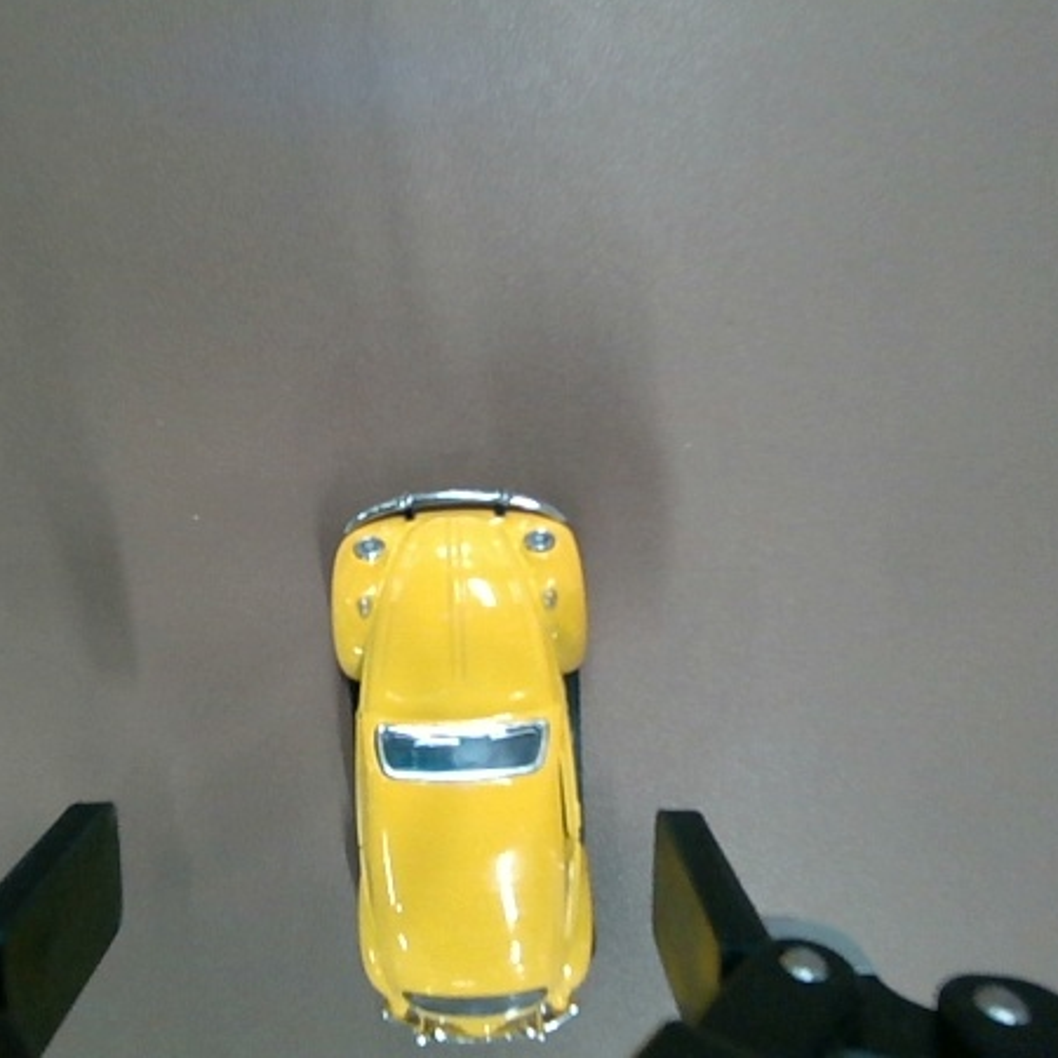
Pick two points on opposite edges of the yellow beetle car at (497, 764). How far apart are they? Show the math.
Physical span ~ 3.9 cm
Endpoints: (356, 770), (577, 762)
Span in pixels = sqrt((577 - 356)**2 + (770 - 762)**2) = 221 px
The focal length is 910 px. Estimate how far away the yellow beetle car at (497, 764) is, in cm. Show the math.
Distance = focal length * physical span / span in pixels = 910 * 3.9 / 221 = 16.1 cm
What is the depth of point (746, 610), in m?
0.181
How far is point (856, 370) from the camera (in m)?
0.173
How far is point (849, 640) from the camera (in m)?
0.181
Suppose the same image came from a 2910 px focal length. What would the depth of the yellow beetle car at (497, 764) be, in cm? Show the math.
Distance = focal length * physical span / span in pixels = 2910 * 3.9 / 221 = 51.4 cm
